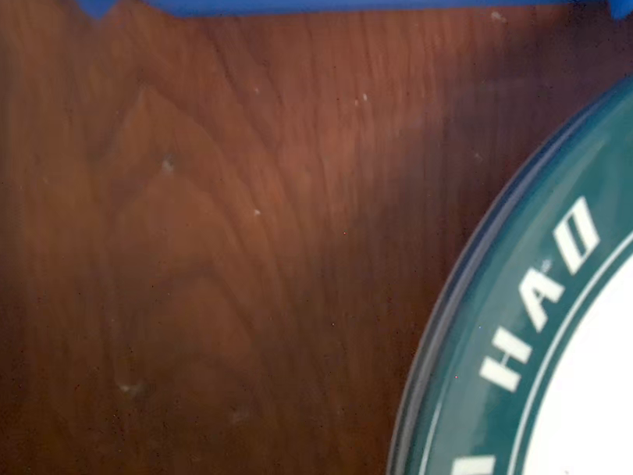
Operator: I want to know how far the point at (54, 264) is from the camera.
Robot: ~11.4 cm
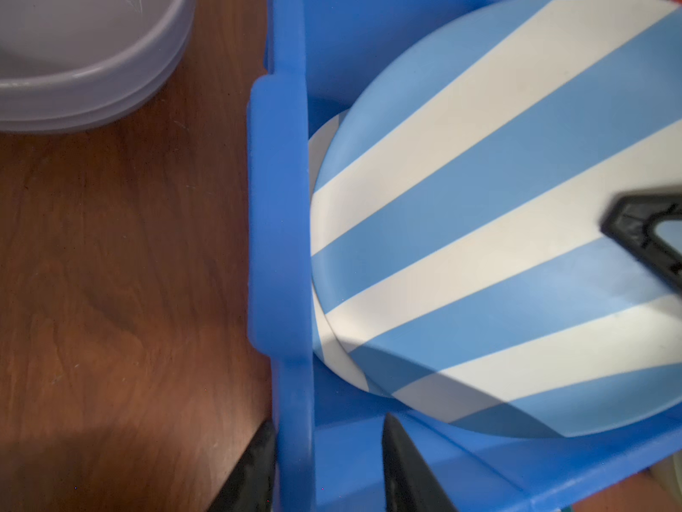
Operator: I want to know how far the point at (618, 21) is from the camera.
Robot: ~11.9 cm
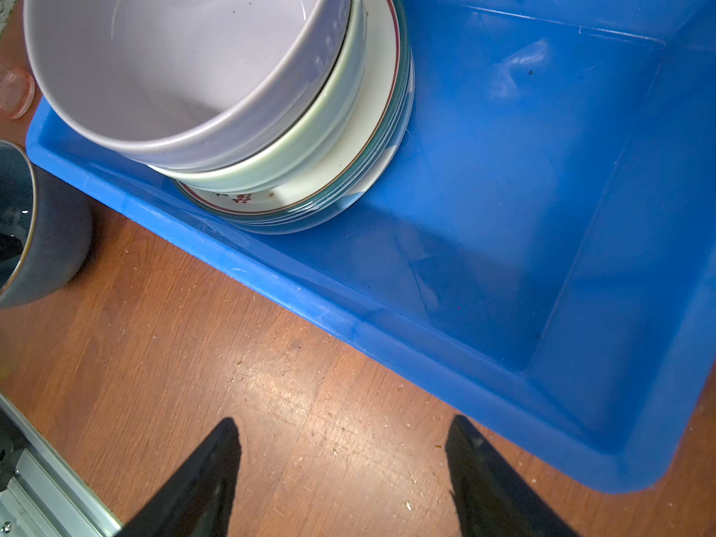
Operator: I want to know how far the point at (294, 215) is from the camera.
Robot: ~19.6 cm
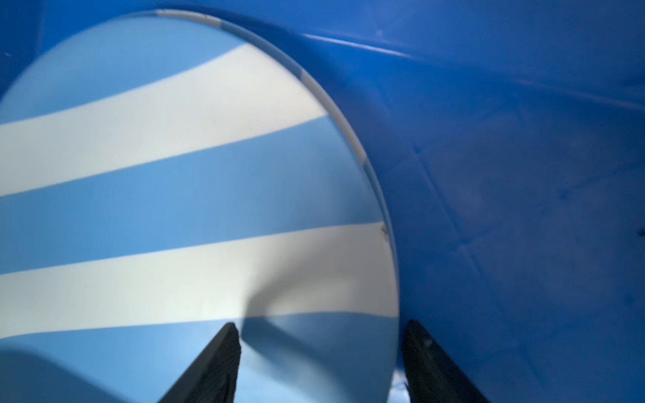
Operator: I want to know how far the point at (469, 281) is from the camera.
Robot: ~9.3 cm
